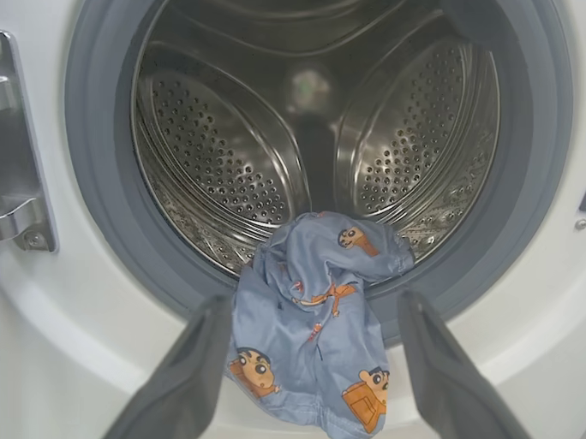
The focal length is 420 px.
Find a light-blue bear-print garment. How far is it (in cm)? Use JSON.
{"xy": [309, 369], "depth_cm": 32.7}
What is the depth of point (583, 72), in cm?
26.0
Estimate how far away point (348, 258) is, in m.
0.38
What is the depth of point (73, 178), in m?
0.26
